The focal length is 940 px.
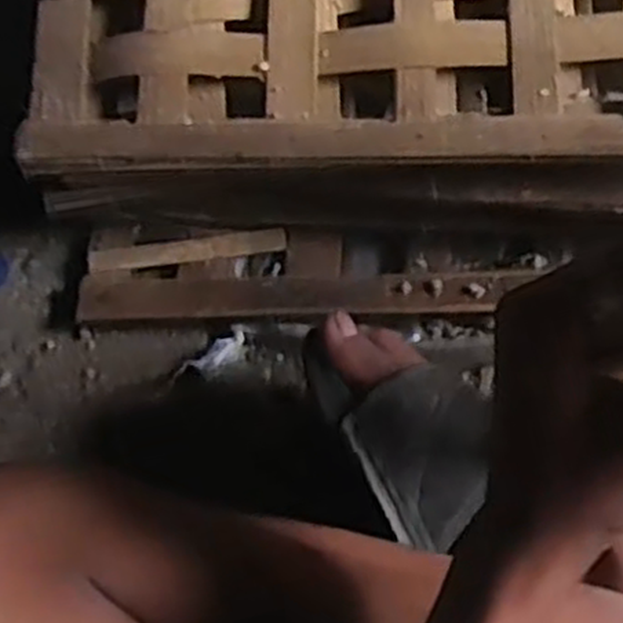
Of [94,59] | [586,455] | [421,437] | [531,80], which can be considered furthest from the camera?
[94,59]

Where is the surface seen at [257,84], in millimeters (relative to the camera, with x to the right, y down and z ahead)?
(-29, -135, 581)

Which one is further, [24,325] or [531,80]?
[24,325]

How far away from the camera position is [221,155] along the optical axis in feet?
1.827

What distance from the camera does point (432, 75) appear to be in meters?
0.552

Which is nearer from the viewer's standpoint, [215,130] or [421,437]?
[421,437]

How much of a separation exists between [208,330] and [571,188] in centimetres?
25.1

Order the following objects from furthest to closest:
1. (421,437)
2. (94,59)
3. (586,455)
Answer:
(94,59)
(421,437)
(586,455)

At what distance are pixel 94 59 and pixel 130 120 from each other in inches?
2.14

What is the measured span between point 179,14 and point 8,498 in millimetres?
321

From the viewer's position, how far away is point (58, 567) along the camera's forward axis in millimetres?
396

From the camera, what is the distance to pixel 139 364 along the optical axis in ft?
2.076

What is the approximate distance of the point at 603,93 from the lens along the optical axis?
1.826 feet

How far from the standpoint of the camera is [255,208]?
63.3 cm

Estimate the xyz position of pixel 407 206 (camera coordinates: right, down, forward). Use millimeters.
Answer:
(63, -67, 600)

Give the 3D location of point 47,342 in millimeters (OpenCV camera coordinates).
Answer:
(-166, 21, 650)

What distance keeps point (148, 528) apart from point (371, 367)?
0.476ft

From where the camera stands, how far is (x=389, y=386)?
48.0 centimetres

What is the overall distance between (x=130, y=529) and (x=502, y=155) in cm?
27.7

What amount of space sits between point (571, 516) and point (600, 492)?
12 mm

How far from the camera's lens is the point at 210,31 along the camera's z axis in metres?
0.593

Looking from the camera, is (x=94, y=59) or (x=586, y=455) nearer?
(x=586, y=455)

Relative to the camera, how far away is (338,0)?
0.589 metres
